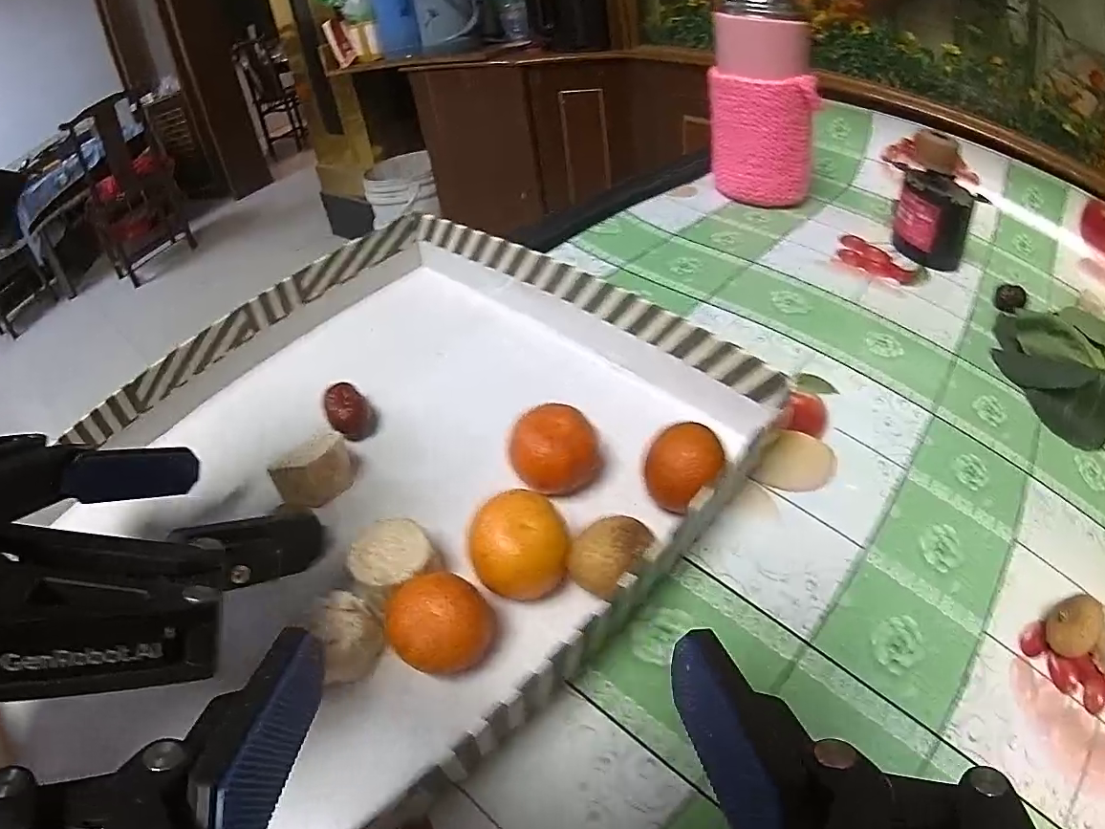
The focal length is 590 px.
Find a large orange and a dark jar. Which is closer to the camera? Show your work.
Large orange: at (518, 537), depth ≈ 17.3 cm
Dark jar: at (933, 213), depth ≈ 27.2 cm
Compare the depths: 17.3 < 27.2
Closer: large orange
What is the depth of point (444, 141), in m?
1.446
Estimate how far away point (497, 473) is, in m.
0.224
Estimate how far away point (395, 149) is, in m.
1.844
